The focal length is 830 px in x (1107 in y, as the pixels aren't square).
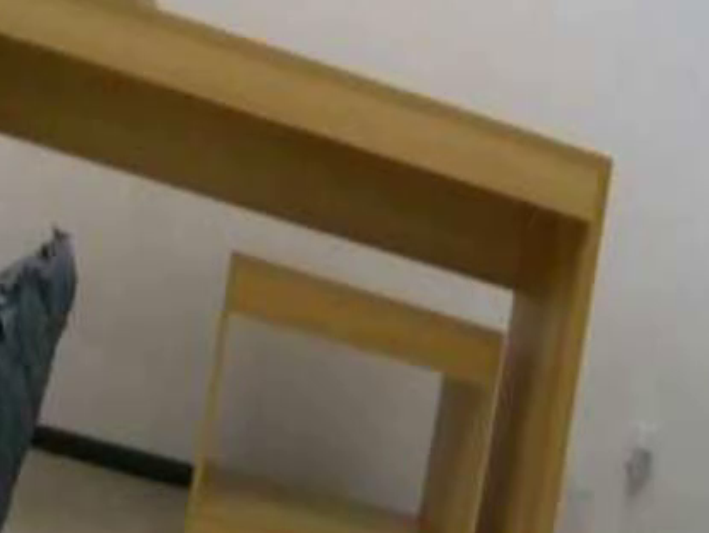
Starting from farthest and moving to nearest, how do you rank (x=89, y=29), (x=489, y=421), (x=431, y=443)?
(x=431, y=443), (x=489, y=421), (x=89, y=29)

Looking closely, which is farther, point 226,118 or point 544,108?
point 544,108

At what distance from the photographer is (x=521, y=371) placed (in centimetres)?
179.1

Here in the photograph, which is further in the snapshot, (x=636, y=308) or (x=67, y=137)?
(x=636, y=308)

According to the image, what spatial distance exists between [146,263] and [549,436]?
1066mm

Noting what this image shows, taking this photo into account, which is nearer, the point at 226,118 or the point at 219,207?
the point at 226,118

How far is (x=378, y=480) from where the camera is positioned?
7.080 feet

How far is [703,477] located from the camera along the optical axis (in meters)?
2.310

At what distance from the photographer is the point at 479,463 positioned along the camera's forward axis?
1.727 metres

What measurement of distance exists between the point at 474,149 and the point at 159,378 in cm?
96.5

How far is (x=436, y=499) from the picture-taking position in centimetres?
192.1

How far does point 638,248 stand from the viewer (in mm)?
2273

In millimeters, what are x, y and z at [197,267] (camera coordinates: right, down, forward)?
(-405, 0, 2125)

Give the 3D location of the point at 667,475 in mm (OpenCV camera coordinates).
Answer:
(866, 435, 2292)

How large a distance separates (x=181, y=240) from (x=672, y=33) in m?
1.395

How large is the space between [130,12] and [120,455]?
0.922m

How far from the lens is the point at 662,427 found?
229.1 centimetres

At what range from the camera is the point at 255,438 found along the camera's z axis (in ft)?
6.955

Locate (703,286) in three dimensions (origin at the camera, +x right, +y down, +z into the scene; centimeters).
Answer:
(97.1, 4.0, 230.5)

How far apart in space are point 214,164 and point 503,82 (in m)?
0.832

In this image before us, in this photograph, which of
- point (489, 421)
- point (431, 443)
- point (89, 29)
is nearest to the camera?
point (89, 29)

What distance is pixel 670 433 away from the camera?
2.296 metres

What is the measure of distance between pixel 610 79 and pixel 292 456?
1144mm
